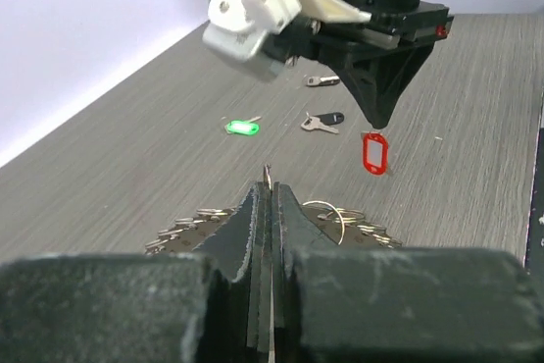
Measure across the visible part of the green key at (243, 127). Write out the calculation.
True size ≈ 5.0 cm
Opposite edges: (225, 126), (259, 129)
Size in pixels = sqrt((259 - 225)^2 + (129 - 126)^2) = 34 px
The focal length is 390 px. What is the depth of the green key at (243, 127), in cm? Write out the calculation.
Depth = focal length * true size / size in pixels = 390 * 5.0 / 34 = 57.4 cm
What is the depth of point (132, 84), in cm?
73.4
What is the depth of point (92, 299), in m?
0.03
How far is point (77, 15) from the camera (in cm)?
69.3
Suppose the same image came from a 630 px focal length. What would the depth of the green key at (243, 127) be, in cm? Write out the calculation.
Depth = focal length * true size / size in pixels = 630 * 5.0 / 34 = 92.6 cm
